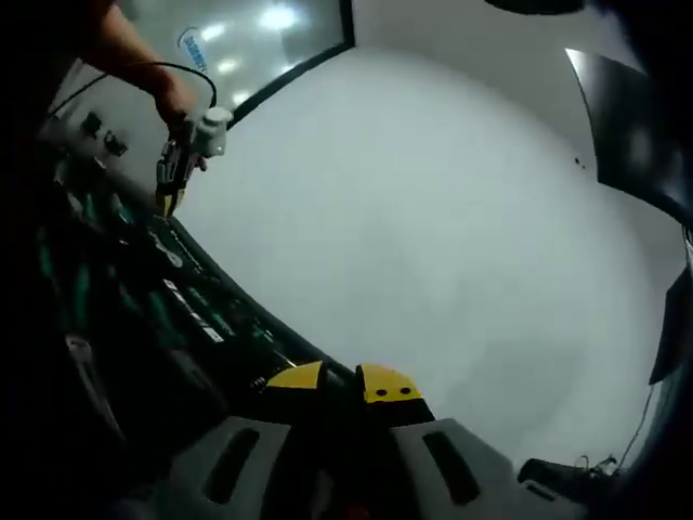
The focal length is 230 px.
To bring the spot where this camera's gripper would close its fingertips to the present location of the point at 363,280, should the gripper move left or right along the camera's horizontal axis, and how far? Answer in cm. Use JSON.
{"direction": "right", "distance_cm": 4.5}

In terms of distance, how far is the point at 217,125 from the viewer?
0.819 ft

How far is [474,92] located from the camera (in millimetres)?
913

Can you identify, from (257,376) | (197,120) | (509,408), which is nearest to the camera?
(257,376)

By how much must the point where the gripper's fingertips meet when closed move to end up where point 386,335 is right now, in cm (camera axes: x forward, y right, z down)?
(49.1, 10.8, 16.1)

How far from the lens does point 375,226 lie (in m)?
0.710

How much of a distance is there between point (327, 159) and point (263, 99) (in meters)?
0.618

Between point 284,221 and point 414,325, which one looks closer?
point 414,325

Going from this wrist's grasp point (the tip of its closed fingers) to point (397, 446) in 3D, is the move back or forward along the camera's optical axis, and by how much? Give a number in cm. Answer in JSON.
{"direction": "back", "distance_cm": 8.2}

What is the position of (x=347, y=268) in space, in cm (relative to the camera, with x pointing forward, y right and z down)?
(67.9, 0.9, 2.6)

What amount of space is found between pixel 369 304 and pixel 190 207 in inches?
31.96

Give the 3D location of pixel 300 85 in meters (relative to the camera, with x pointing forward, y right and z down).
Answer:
(0.970, -0.237, -0.950)

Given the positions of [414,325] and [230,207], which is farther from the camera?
[230,207]

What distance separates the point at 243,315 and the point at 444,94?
51.80 inches

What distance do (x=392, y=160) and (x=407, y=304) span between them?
20.26 inches

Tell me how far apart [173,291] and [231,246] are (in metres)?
0.568

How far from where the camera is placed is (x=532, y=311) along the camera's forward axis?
23.10 inches

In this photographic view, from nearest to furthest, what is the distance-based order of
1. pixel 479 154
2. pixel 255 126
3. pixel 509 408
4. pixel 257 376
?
pixel 257 376 → pixel 509 408 → pixel 479 154 → pixel 255 126

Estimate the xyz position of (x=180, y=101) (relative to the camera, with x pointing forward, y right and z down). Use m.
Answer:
(0.222, -0.254, -0.245)

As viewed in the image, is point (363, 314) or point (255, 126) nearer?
point (363, 314)

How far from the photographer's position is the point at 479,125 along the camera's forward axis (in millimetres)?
830

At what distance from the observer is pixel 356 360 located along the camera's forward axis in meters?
0.604

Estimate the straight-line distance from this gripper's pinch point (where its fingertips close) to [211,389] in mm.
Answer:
106

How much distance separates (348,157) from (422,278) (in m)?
0.507

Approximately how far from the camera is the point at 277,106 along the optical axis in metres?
0.920

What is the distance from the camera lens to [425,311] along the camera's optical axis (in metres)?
0.629

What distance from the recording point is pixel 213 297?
0.962 feet
